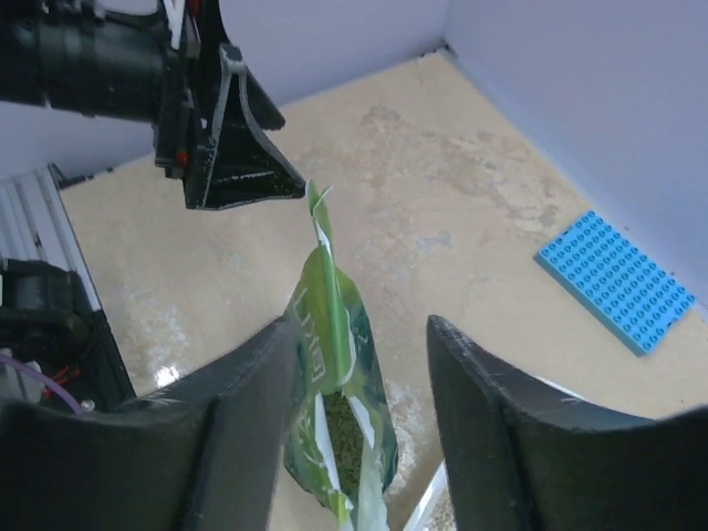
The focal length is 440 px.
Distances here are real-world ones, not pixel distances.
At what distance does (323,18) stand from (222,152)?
548mm

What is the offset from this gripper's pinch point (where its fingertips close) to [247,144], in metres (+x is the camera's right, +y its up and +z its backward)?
(-0.068, 0.095, -0.113)

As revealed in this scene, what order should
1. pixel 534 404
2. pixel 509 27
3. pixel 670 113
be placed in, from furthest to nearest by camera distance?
1. pixel 509 27
2. pixel 670 113
3. pixel 534 404

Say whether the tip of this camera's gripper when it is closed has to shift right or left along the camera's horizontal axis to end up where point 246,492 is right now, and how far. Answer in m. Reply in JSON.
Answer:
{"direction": "left", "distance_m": 0.022}

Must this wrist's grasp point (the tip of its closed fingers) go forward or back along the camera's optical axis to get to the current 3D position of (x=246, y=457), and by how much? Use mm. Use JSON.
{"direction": "back", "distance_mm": 64}

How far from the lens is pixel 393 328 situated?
57.3 cm

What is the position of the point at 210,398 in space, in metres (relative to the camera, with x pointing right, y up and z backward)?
(-0.028, -0.023, -0.079)

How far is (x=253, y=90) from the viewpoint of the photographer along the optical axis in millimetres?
330

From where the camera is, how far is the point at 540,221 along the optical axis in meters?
0.67

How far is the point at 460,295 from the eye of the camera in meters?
0.60

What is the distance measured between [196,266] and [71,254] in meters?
0.17

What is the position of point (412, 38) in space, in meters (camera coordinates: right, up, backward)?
(0.095, 0.453, -0.836)

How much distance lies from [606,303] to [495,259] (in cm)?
15.9

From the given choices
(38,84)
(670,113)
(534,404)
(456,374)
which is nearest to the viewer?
(534,404)

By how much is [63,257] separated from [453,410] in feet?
2.12

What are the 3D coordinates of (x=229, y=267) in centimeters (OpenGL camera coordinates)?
(-18.3, 0.7, -59.7)

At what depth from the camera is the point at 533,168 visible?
0.72 m

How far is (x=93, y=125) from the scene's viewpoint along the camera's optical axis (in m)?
0.65

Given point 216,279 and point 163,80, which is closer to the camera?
point 163,80

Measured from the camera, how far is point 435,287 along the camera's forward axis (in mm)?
605

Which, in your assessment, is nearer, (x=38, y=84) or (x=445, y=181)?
(x=38, y=84)

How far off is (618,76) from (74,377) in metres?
0.81

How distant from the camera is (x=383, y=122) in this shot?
0.74 metres

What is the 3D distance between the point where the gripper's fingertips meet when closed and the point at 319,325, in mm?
178

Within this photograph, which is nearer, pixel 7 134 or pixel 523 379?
pixel 523 379

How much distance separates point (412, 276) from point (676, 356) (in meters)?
0.37

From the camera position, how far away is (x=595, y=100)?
643 mm
